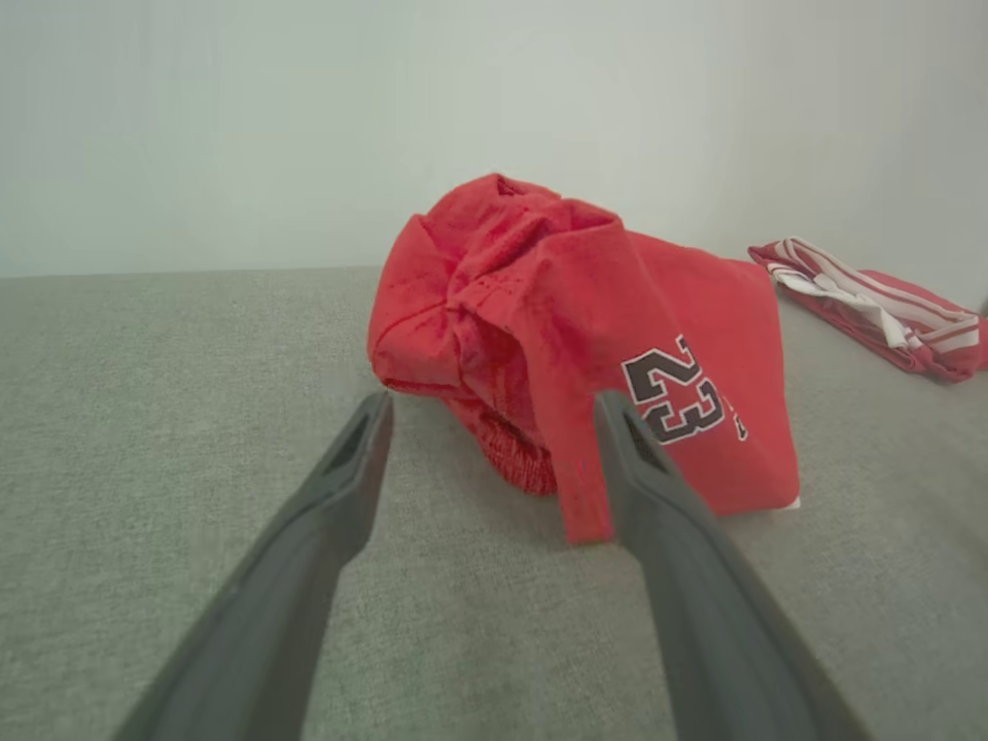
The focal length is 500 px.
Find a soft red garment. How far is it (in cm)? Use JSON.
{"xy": [543, 307], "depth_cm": 15.3}
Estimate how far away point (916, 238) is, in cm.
82.7
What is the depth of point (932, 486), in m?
0.25
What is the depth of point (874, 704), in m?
0.16
